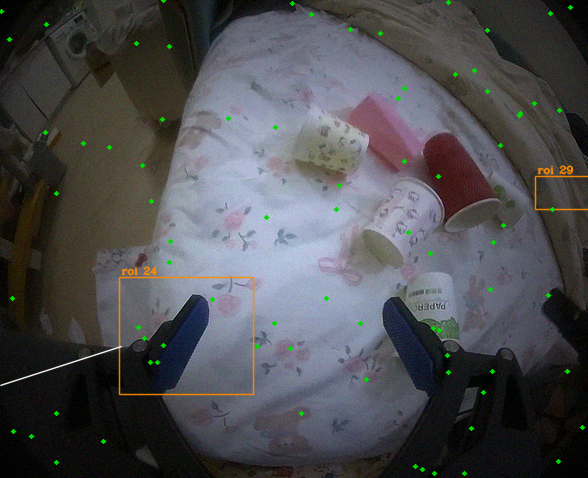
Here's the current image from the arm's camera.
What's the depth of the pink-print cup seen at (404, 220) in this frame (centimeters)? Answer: 18.7 centimetres
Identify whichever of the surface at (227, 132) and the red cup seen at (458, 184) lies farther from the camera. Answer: The surface at (227, 132)
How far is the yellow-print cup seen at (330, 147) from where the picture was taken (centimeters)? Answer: 21.4 centimetres
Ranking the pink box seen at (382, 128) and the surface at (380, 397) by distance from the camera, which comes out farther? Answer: The pink box seen at (382, 128)
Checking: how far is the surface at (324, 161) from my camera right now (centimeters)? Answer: 22.8 centimetres
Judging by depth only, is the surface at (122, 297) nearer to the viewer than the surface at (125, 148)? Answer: Yes
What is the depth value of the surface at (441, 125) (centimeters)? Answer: 32.7 centimetres
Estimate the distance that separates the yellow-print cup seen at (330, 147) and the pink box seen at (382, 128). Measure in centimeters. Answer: 8.5 centimetres
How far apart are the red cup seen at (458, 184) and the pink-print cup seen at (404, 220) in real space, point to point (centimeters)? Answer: 10.5 centimetres
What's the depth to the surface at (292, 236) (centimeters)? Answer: 22.6 centimetres
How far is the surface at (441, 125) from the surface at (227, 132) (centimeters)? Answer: 38.0 centimetres
